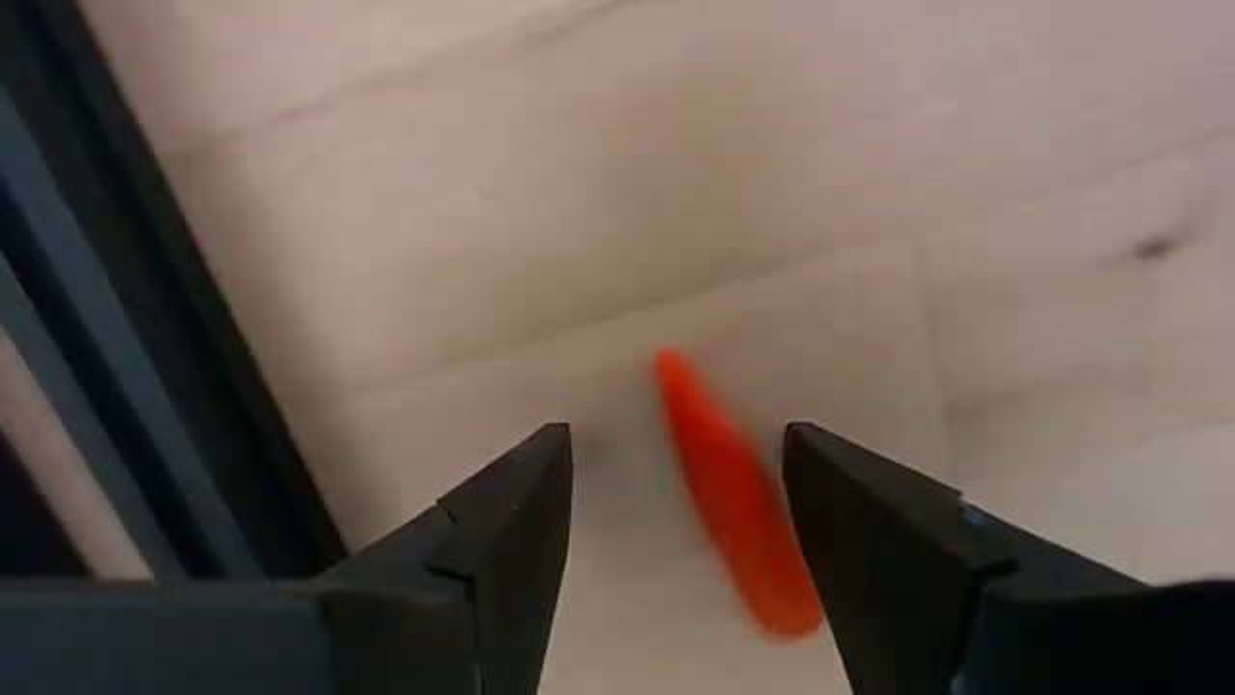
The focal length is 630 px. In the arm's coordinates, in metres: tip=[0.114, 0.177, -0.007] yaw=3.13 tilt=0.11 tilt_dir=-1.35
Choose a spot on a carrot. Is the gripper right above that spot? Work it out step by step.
Carrot: at (730, 485)
Spot straight below the gripper: (680, 463)
Gap right in the picture ≈ 0.009 m
Gap up in the picture ≈ -0.004 m
Picture right, in the arm's axes = (cos(yaw), sin(yaw)) = (cos(3.13), sin(3.13)) = (-1.000, 0.012)
Picture up, in the arm's axes = (-sin(yaw), cos(yaw)) = (-0.012, -1.000)
Move = gap right × picture right + gap up × picture up = 0.009 × (-1.000, 0.012) + (-0.004) × (-0.012, -1.000) = (-0.009, 0.004) m
Target = tip + move = (0.114, 0.177) + (-0.009, 0.004) = (0.105, 0.181) m
Length of the move = √((-0.009)² + 0.004²) = 0.010 m
Lined up (within 0.02 m)? 0.010 < 0.02, so yes
